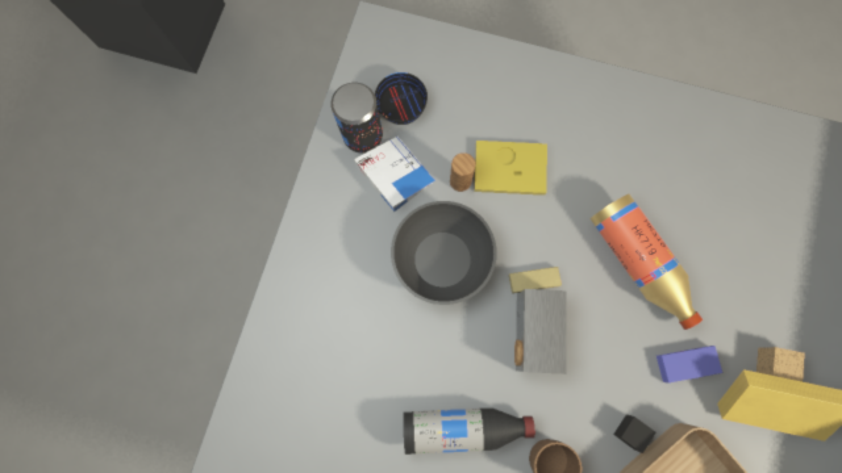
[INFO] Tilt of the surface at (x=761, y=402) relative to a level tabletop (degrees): 51
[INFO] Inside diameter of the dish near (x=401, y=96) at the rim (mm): 83
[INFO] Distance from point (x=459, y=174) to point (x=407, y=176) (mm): 107
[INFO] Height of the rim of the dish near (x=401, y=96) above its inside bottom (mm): 29
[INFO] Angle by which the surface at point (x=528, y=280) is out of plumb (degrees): 90
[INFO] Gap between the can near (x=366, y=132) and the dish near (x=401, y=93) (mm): 7
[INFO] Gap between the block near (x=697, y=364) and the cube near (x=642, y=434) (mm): 71
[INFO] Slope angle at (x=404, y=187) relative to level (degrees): 22
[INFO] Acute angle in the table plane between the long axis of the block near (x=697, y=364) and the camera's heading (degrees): 83
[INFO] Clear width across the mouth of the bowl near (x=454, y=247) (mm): 145
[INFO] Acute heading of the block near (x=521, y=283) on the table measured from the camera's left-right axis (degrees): 8
